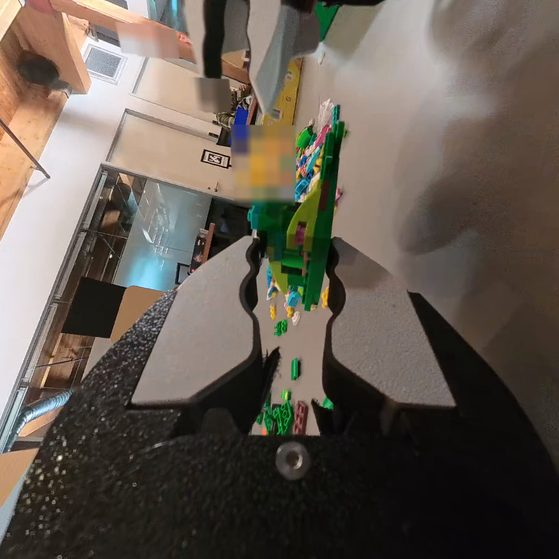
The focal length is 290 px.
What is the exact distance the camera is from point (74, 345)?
407.6 cm

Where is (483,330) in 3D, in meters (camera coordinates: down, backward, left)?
(0.018, -0.106, -0.077)

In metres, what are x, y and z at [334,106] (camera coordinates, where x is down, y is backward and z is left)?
(-0.201, -0.314, -0.064)

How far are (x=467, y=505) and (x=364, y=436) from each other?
0.02 metres

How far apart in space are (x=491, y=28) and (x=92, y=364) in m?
4.22

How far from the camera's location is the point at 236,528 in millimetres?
45

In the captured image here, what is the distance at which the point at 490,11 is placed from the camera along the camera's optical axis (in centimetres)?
12.7

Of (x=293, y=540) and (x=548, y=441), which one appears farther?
(x=548, y=441)

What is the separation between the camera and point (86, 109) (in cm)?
393.5

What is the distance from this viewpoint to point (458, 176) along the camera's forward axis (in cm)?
12.9

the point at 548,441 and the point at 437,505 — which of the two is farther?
the point at 548,441

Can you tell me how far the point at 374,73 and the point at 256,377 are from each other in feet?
0.92

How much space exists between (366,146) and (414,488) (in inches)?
9.30

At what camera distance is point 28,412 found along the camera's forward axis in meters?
3.75

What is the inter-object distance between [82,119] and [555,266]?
5207 mm

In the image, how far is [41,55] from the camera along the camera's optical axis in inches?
136.18

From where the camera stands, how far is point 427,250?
0.14 metres

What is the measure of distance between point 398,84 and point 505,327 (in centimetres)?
18.7

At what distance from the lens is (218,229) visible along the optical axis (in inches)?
167.83

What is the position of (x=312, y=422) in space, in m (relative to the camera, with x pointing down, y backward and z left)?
(0.107, -0.225, -0.026)
